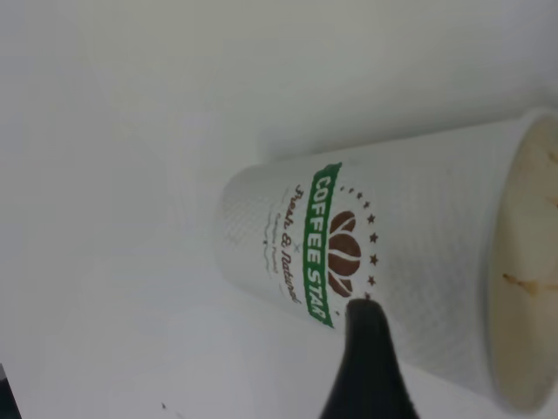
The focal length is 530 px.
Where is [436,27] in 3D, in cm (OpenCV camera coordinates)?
(6.0, -7.4, 21.2)

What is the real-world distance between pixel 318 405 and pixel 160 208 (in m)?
0.147

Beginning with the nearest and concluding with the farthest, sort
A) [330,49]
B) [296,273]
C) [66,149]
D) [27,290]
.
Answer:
[296,273] → [330,49] → [66,149] → [27,290]

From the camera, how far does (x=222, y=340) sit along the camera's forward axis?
1.063 feet

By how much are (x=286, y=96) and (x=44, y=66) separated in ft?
0.633

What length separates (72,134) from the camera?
35.8 centimetres

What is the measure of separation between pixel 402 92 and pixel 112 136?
0.631 feet

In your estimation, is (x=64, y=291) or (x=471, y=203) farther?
(x=64, y=291)

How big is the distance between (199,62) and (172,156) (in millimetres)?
58

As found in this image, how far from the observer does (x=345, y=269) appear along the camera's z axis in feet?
0.536

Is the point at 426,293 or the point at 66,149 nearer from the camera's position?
the point at 426,293

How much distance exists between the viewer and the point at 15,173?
40.8cm

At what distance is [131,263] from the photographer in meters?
0.356

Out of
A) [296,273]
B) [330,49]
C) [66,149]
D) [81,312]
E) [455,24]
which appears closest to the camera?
[296,273]

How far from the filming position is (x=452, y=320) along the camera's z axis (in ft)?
0.458

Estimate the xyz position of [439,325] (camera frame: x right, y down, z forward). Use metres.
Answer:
(0.041, 0.029, 0.142)

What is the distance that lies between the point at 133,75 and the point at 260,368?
0.186 meters

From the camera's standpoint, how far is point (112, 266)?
36.9 cm

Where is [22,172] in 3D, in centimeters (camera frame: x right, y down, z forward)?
(-19.6, -3.3, 40.2)

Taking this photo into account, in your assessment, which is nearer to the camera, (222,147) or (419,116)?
(419,116)

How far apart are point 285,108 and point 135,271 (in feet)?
0.541

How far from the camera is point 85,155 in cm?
35.6

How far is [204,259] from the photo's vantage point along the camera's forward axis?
1.038 ft
